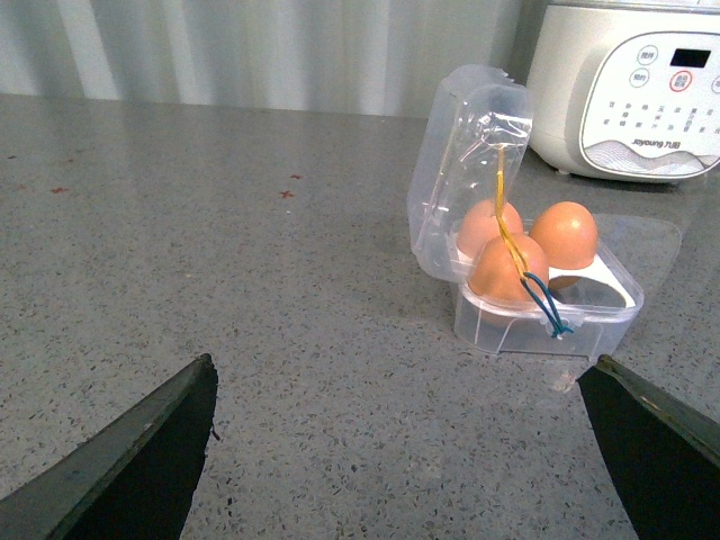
[request] What move do the gripper fingers need, in their own frame, to reach the white rice cooker at pixel (623, 81)? Roughly is fine.
[reply] 24 cm to the right; 2 cm up; 37 cm forward
[request] gripper axis vs the brown egg at pixel (478, 230): inside 4 cm? Answer yes or no.
[reply] No
[request] How far off is the brown egg at pixel (478, 230) from whoever took this picture? Roughly is fine.
[reply] Approximately 26 cm
